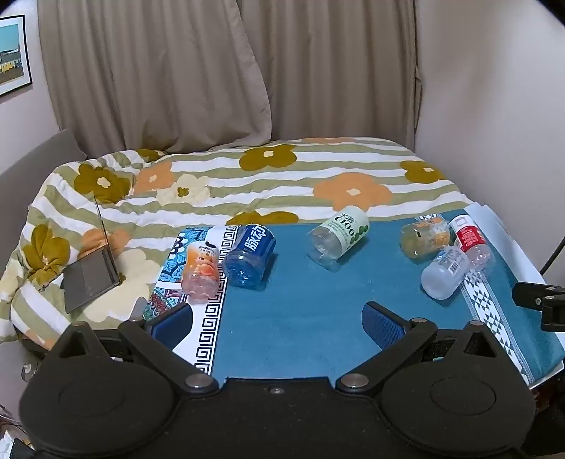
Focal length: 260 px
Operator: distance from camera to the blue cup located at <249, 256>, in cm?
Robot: 38.6 centimetres
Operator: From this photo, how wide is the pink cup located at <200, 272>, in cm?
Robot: 5.6 centimetres
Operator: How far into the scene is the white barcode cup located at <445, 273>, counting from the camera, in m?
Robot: 0.324 metres
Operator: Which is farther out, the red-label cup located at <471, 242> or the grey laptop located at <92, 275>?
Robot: the grey laptop
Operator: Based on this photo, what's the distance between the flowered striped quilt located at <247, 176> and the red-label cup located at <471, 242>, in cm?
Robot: 92.2 centimetres
